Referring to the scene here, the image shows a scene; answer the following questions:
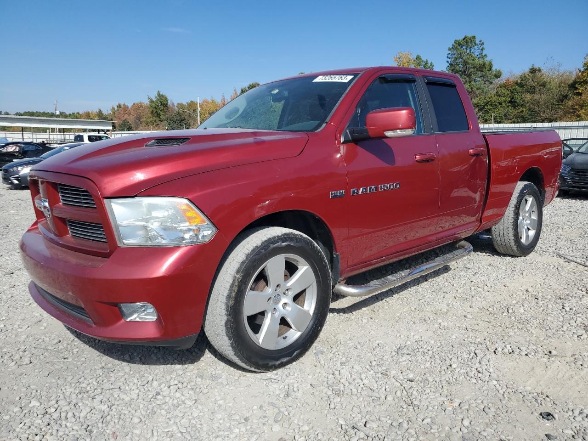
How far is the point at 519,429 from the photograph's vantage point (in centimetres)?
205

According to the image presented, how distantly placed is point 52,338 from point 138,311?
1329 mm

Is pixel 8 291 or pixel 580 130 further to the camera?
pixel 580 130

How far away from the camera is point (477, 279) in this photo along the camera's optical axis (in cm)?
419

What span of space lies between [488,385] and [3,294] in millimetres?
4087

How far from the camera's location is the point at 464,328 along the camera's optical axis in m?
3.13

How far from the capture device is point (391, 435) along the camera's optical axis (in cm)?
203

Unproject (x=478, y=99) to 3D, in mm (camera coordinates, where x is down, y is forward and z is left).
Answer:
(-12498, 44031, -19115)

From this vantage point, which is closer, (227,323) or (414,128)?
(227,323)

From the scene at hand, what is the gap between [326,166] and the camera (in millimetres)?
2670

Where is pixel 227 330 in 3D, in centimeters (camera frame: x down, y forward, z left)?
(59, 228, 36)

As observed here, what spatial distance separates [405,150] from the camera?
3.19m

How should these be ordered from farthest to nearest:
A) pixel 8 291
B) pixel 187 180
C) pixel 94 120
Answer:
1. pixel 94 120
2. pixel 8 291
3. pixel 187 180

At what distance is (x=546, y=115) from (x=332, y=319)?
1641 inches

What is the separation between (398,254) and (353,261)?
539mm

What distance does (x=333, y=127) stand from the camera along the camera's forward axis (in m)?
2.82

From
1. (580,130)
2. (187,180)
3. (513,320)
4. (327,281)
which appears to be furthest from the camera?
(580,130)

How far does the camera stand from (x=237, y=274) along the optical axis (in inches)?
88.7

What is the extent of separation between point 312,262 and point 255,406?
0.88 m

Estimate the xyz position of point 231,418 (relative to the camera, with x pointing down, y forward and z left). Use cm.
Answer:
(101, 217, 32)

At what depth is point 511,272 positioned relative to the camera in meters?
4.39

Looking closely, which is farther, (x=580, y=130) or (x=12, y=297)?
(x=580, y=130)

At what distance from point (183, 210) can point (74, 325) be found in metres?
0.90
